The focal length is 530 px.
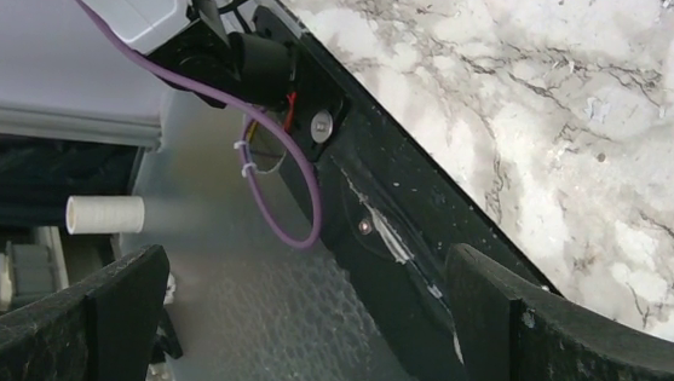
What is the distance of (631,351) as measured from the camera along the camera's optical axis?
0.074 meters

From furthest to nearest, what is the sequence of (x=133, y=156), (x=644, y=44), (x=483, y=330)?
(x=133, y=156)
(x=644, y=44)
(x=483, y=330)

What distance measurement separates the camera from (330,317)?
0.446 metres

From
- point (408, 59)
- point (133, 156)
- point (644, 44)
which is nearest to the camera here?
point (644, 44)

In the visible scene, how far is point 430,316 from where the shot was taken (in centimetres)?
35.9

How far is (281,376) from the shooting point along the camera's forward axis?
0.505m

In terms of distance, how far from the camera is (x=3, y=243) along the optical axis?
7.400ft

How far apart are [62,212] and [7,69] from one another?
266 mm

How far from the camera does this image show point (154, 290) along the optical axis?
0.451 feet

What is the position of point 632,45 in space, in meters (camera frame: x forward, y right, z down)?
(0.266, 0.150, -0.074)

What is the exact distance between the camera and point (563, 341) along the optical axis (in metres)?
0.081

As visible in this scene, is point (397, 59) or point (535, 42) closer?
point (535, 42)

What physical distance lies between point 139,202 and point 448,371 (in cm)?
64.0

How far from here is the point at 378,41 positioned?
0.417 metres

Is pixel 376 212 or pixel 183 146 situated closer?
pixel 376 212

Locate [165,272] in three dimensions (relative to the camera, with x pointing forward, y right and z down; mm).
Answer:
(150, -49, 24)

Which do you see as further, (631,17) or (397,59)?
(397,59)

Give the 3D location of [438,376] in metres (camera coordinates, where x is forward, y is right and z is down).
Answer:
(0.352, 0.068, 0.125)

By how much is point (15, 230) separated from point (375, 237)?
2.437 metres

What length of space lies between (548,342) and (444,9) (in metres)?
0.319

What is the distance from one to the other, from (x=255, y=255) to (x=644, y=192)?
0.384 metres

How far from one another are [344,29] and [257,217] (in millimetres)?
216

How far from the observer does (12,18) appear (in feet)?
2.050
